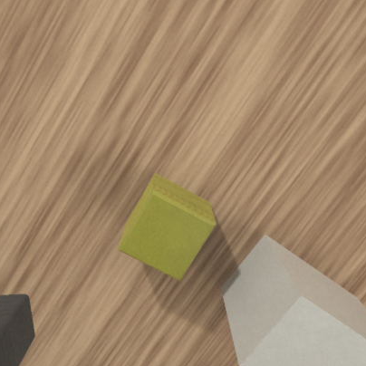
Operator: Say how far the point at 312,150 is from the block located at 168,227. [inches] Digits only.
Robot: 3.7
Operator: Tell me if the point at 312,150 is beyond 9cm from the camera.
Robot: yes
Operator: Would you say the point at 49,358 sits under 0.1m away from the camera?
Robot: no
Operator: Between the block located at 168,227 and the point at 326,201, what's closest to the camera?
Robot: block located at 168,227
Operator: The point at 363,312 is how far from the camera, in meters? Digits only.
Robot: 0.214
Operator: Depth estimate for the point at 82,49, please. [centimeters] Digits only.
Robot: 19.5
